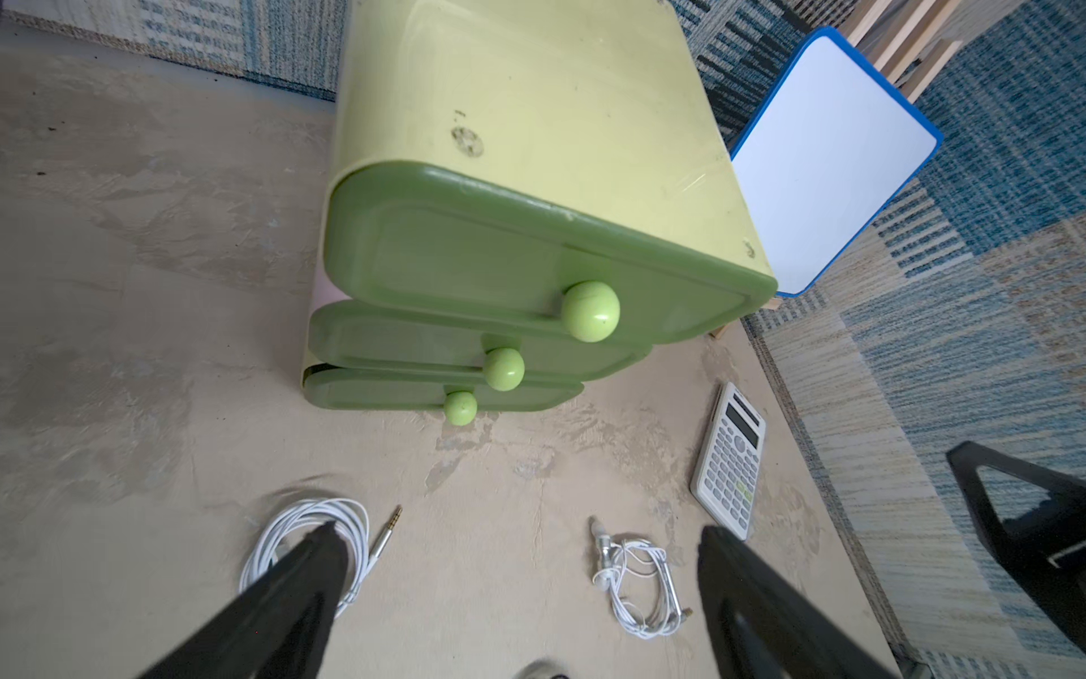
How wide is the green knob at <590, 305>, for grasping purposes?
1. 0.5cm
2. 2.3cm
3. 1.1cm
2
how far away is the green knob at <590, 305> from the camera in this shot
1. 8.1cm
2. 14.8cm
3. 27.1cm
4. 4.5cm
2
